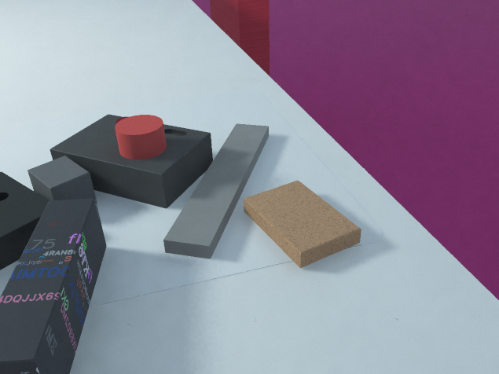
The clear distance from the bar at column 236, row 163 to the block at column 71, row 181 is 7.6 centimeters.
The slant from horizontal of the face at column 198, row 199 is 0 deg.
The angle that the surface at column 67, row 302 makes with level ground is 90 deg.
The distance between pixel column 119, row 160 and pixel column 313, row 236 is 16.2 centimeters.
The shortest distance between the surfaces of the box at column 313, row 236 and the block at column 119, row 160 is 5.7 centimeters.
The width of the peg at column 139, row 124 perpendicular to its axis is 3.7 centimeters.
